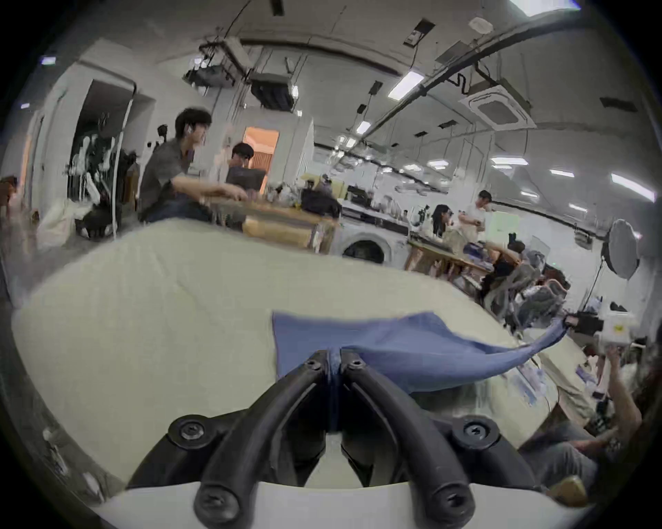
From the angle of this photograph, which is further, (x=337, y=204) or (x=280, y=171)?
(x=280, y=171)

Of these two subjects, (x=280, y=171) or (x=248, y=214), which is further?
(x=280, y=171)

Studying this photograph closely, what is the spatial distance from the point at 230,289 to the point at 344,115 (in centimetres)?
897.3

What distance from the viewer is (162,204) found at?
3.130 feet

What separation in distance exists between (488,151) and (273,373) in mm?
8277

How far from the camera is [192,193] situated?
958mm

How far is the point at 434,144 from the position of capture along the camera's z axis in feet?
21.294

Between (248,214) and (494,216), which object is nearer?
(248,214)

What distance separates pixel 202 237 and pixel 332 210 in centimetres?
86.5

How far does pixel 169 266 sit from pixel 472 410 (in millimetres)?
966

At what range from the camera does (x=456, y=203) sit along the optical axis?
5.696 meters

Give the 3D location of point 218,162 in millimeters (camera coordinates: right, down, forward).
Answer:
(-3293, -3005, 4638)

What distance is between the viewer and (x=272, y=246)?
3.290 ft

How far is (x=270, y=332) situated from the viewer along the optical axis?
429mm

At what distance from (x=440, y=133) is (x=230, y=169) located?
9102mm

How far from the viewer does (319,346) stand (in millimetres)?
428

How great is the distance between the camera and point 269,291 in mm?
593

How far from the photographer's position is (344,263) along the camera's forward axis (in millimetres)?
1077

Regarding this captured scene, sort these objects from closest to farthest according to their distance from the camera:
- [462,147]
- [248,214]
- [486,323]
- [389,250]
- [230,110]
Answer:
[486,323] < [248,214] < [389,250] < [230,110] < [462,147]

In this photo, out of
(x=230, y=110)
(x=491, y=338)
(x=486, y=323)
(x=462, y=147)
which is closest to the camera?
(x=491, y=338)

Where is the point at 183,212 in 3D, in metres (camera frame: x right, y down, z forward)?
(-0.966, -0.344, 1.017)

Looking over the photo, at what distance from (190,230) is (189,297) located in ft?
2.014

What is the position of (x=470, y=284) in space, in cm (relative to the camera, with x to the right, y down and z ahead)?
(122.6, 16.8, 145.1)
